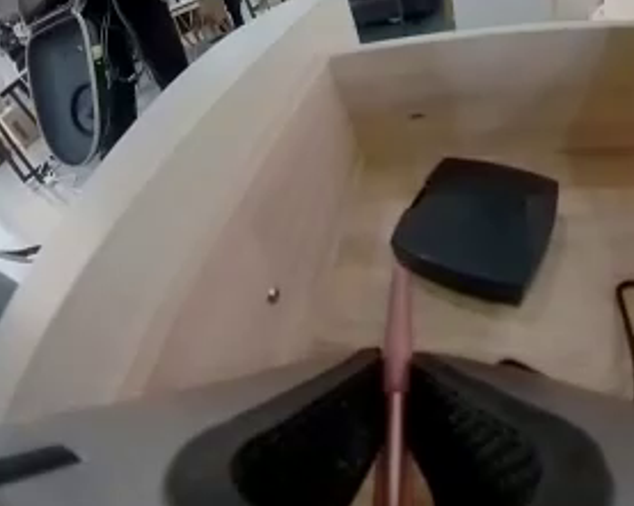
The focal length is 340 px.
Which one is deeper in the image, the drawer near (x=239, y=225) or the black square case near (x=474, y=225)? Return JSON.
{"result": "black square case"}
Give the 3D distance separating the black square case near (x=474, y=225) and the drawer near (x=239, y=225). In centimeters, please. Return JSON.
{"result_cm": 10.1}
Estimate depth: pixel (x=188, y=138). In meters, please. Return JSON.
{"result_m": 0.103}
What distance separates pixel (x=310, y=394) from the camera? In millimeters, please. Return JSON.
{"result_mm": 88}
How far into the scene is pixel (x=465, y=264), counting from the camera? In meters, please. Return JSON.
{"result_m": 0.137}
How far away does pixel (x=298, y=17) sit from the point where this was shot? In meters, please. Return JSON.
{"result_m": 0.155}
